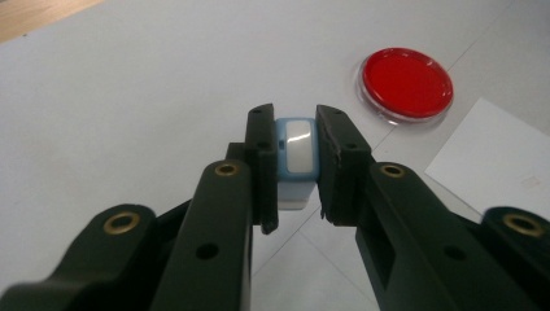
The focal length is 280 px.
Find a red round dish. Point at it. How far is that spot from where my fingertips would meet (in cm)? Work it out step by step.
Where the fingertips would meet: at (287, 143), depth: about 10.8 cm
Red round dish: at (407, 86), depth: about 23.3 cm
Forward = object depth - fingertip depth = 23.3 - 10.8 = 12.5 cm
Right of the fingertips: about 10.6 cm
Down from the fingertips: about -5.3 cm
Distance = sqrt(forward^2 + right^2 + down^2) = sqrt(12.5^2 + 10.6^2 + (-5.3)^2) = 17.2 cm
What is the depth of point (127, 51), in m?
0.247
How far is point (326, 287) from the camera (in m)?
0.169
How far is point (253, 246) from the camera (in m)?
0.177
